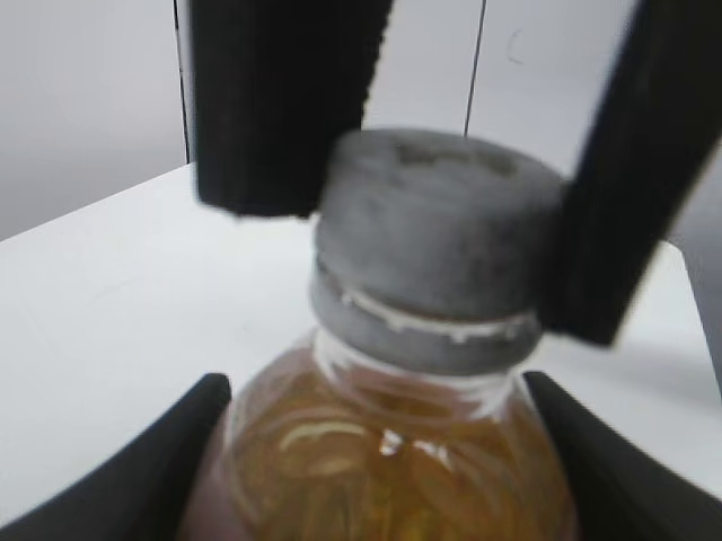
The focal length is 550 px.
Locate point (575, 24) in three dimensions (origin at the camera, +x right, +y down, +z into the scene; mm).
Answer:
(186, -197, 484)

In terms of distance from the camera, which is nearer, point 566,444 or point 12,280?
point 566,444

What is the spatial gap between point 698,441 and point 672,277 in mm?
190

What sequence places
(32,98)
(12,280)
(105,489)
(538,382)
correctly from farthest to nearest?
(32,98)
(12,280)
(538,382)
(105,489)

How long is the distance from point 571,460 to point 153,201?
47.2 cm

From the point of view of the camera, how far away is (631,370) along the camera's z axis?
32.5 cm

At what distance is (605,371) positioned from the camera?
1.060ft

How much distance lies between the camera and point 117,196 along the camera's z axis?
50.4 cm

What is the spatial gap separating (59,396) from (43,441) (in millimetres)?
30

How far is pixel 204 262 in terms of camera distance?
410 millimetres

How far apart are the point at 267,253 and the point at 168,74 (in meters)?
0.308

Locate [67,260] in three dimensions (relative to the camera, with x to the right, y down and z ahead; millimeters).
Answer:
(-208, 6, 395)

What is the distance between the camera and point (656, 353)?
0.343 meters

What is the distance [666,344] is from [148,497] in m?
0.354

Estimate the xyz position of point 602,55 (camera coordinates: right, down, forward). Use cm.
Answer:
(21.0, -17.1, 48.7)

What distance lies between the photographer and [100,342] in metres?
0.316

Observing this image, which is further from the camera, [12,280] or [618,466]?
[12,280]

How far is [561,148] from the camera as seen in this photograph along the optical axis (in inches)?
21.06

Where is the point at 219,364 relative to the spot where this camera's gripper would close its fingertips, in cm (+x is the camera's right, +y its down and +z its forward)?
(-8.0, 2.7, 18.6)

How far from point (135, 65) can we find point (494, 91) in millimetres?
366

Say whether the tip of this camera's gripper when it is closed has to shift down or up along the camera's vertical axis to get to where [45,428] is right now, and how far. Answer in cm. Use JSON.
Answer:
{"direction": "down", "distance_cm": 4.6}

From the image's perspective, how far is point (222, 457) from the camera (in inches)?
3.66

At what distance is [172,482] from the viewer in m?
0.087

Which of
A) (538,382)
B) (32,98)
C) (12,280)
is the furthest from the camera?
(32,98)

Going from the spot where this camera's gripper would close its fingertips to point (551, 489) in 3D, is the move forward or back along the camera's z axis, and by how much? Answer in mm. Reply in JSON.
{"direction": "back", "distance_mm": 25}

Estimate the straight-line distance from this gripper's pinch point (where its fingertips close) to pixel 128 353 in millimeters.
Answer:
231
